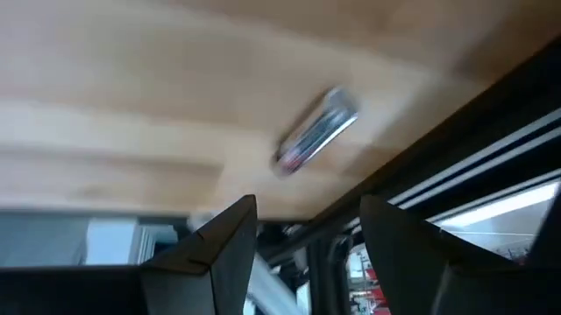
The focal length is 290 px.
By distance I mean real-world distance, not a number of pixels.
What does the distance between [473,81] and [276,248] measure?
0.19m

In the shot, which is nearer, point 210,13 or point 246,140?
point 210,13

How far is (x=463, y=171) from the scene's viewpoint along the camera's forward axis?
5.64 inches

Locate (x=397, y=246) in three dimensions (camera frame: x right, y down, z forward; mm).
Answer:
(31, 24, 78)

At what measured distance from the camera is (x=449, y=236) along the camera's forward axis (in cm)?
7.2

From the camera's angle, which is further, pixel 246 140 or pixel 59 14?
pixel 246 140

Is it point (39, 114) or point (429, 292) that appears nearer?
point (429, 292)

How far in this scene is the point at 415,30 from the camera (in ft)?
0.29

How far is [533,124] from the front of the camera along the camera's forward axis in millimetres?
109

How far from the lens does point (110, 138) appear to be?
0.452 feet

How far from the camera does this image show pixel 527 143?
12.1 cm

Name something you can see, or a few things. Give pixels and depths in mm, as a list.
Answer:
- single silvery battery (316, 129): 124 mm

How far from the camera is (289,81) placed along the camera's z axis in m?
0.11

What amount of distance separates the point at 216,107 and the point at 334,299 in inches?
6.79

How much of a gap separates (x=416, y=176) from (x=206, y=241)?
0.13 metres

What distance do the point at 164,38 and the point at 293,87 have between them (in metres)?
0.05

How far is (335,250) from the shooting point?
0.23 m

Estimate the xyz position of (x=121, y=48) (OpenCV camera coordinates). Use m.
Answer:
(-0.053, -0.035, 0.090)
